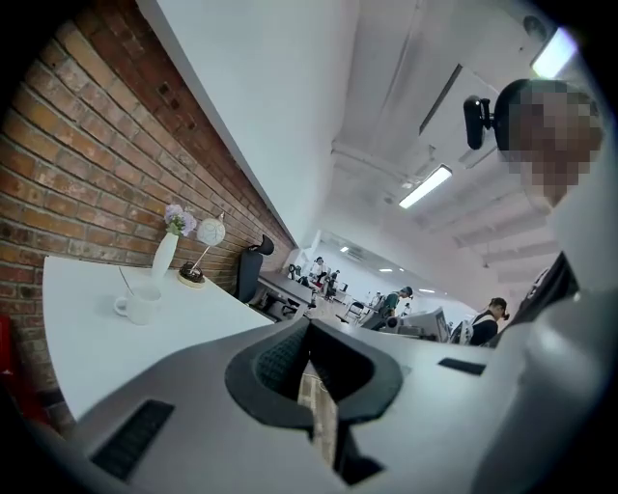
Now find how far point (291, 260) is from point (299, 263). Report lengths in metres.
~0.380 m
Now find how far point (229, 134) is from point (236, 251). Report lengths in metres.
~0.955 m
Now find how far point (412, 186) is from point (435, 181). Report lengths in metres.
~0.410 m
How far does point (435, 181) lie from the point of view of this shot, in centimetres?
~158.1 cm
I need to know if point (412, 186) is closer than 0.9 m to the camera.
no
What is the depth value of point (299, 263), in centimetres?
~371.5 cm
